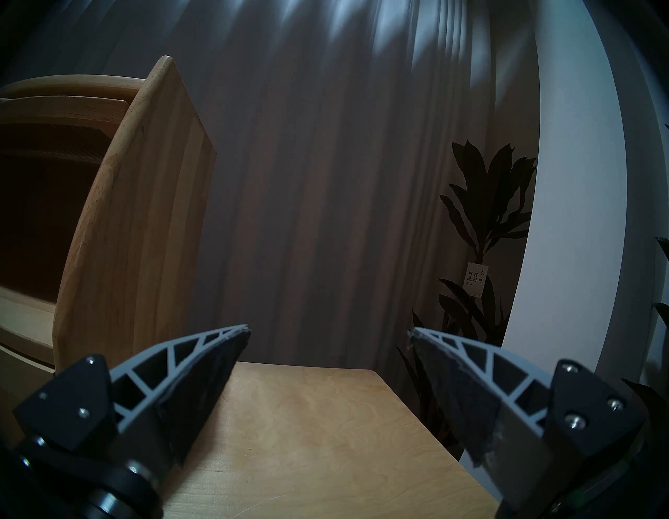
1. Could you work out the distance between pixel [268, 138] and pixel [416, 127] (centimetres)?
approx. 75cm
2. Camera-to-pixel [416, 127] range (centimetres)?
approx. 124cm
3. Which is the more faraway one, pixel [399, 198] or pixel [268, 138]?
pixel [399, 198]
